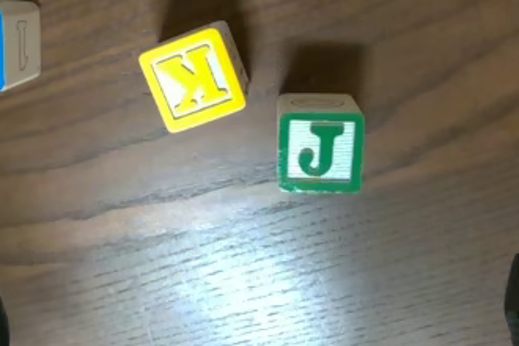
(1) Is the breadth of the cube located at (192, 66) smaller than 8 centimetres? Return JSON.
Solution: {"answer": true}
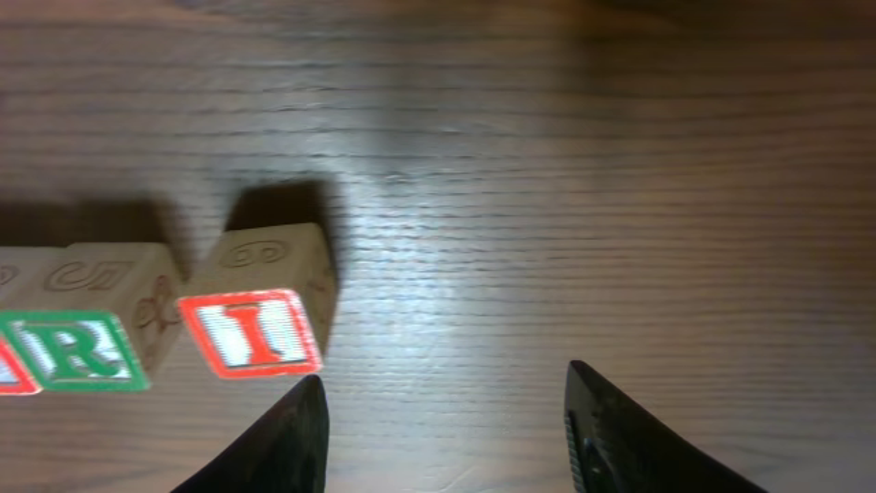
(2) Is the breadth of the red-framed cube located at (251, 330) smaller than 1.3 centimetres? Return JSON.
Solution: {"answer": false}
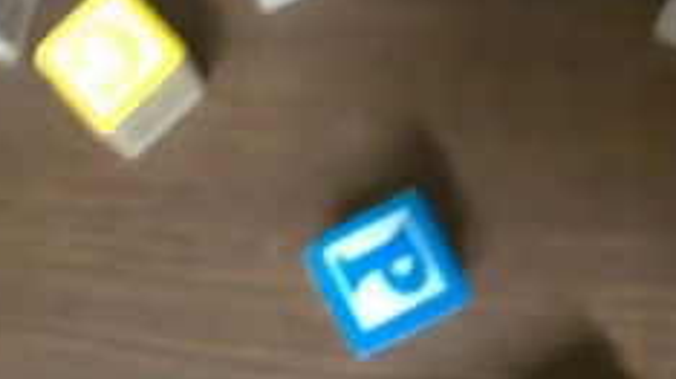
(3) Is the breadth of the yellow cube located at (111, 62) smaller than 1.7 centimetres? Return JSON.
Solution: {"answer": false}
